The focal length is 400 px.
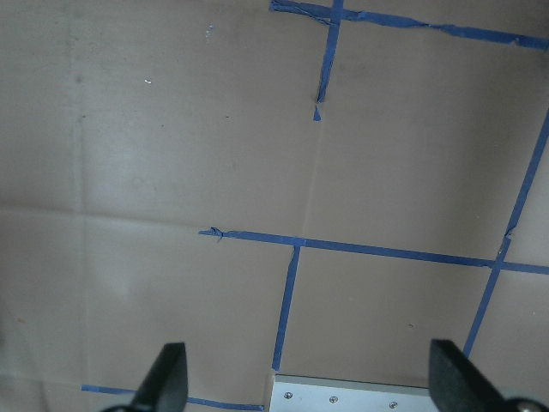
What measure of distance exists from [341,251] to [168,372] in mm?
361

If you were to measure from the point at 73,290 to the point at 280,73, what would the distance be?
0.353m

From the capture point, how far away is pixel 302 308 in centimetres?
49.2

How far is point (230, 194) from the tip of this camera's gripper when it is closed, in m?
0.297

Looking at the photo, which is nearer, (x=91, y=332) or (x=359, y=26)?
(x=359, y=26)

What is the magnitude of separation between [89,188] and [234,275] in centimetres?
18.9

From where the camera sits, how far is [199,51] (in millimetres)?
391

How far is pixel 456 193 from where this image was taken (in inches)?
17.40

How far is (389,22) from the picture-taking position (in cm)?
38.2

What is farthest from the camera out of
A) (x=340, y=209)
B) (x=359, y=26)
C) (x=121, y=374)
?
(x=121, y=374)

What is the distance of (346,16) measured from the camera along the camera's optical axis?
38.1 cm

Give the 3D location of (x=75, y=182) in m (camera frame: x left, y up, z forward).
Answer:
(0.220, 0.026, 0.436)

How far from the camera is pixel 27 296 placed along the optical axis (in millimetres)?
485

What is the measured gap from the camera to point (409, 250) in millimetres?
466

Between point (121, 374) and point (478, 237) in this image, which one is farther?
point (121, 374)

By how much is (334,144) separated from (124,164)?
0.741 ft

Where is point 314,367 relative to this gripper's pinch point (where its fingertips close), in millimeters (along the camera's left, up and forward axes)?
(-38, -155, 364)

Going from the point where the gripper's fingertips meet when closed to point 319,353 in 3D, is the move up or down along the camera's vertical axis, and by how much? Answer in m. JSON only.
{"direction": "down", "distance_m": 0.132}

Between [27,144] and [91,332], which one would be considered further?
[91,332]

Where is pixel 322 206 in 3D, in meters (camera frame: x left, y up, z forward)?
(-0.052, 0.000, 0.447)

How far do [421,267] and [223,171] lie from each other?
10.15 inches

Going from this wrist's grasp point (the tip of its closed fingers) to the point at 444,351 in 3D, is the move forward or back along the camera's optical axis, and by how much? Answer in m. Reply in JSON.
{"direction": "back", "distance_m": 0.026}

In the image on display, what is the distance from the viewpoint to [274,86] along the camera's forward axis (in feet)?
1.320

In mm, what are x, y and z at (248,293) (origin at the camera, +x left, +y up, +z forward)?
(34, -107, 485)

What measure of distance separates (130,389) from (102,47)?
42.8cm

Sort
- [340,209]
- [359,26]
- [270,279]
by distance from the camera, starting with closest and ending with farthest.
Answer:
[359,26]
[340,209]
[270,279]

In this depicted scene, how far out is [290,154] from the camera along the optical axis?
42.6 centimetres
